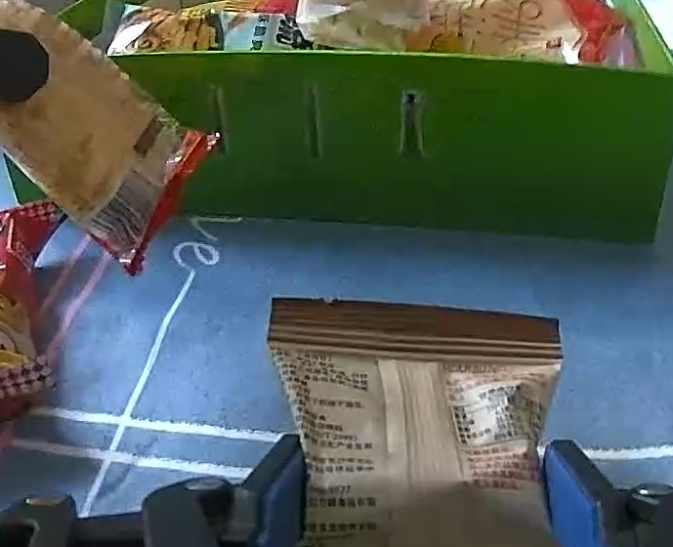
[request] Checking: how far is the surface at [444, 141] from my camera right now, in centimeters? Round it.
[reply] ~24 centimeters.
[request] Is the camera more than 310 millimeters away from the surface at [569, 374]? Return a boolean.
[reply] False
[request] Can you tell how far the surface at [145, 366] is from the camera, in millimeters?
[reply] ~211 millimeters.
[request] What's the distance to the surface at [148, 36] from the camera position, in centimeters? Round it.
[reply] ~30 centimeters.
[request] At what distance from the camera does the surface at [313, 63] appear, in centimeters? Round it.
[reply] ~23 centimeters.
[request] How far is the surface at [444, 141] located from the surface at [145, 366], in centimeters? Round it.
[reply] ~12 centimeters.
